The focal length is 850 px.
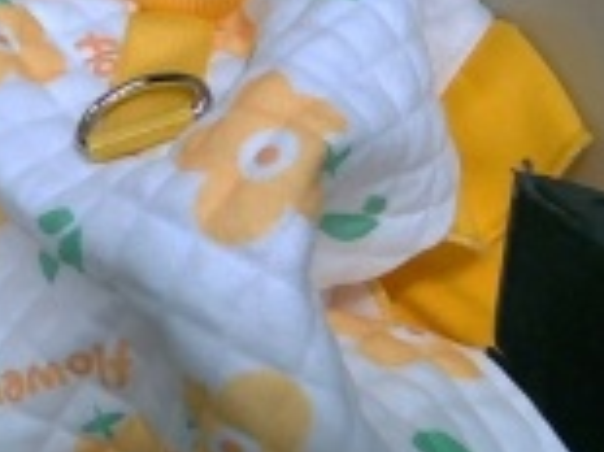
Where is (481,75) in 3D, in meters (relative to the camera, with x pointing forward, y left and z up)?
(0.194, -0.038, 0.033)

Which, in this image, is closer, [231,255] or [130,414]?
[231,255]

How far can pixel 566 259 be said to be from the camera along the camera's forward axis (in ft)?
0.31

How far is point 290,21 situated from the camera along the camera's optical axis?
149 mm

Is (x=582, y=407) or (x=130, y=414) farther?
(x=130, y=414)

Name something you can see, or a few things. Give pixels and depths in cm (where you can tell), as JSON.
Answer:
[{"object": "metal ring", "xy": [142, 118]}, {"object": "white quilted pet garment", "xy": [204, 227], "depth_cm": 12.2}]

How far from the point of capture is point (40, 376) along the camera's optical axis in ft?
0.52

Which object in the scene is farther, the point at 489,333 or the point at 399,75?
the point at 489,333

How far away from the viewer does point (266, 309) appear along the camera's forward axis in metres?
0.12

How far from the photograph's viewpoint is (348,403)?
123 millimetres

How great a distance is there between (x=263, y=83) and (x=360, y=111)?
0.053 feet

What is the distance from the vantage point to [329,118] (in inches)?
5.20

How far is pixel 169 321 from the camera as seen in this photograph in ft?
0.40

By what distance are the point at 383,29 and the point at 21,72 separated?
69 mm

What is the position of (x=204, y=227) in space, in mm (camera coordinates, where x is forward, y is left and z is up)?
(122, 14, 0)

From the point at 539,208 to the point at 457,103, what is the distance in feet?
0.34

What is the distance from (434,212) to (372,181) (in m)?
0.02

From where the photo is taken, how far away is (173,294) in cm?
12.1
